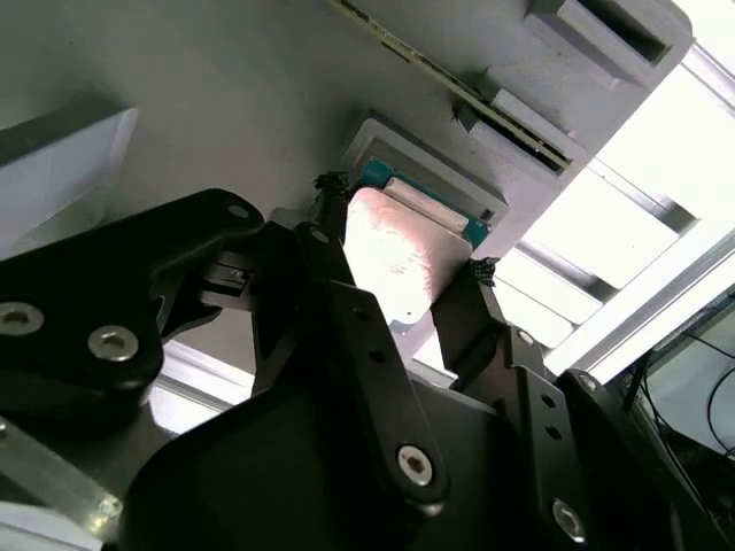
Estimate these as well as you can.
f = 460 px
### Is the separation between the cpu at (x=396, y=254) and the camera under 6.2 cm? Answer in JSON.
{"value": false}

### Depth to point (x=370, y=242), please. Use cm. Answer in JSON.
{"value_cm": 14}

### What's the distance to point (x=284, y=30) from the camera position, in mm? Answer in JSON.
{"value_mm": 141}

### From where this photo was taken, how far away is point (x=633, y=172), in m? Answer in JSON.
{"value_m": 0.17}

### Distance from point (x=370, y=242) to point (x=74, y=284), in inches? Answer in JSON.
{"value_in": 3}

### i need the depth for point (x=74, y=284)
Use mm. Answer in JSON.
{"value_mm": 69}

